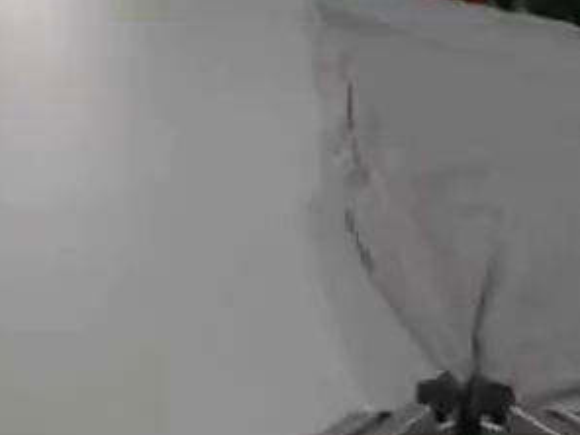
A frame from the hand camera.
Figure out whether the surface at column 398, row 57 or the surface at column 55, row 243 is nearer the camera. Reply in plain English.
=> When the surface at column 55, row 243 and the surface at column 398, row 57 are compared by distance to the camera, the closer is the surface at column 55, row 243.
Figure out whether the surface at column 279, row 394 or the surface at column 196, row 285 is nearer the camera. Reply in plain English.
=> When the surface at column 196, row 285 and the surface at column 279, row 394 are compared by distance to the camera, the closer is the surface at column 279, row 394.
Figure out whether the surface at column 267, row 367 or the surface at column 149, row 122 is nearer the camera. Reply in plain English.
=> When the surface at column 149, row 122 and the surface at column 267, row 367 are compared by distance to the camera, the closer is the surface at column 267, row 367.
Tell me if the surface at column 496, row 343 is nearer to the camera than 140 mm.
=> No
Find the real distance, not the image one, between the surface at column 398, row 57 and the surface at column 267, row 367. No need to be exact. Reply in plain English.
=> As the crow flies, the surface at column 398, row 57 to the surface at column 267, row 367 is 304 mm.
Say how far the surface at column 496, row 343 is from the surface at column 55, row 243. No need to be exact. Reply in plain English.
=> The surface at column 55, row 243 lies at a distance from the surface at column 496, row 343 of about 174 mm.
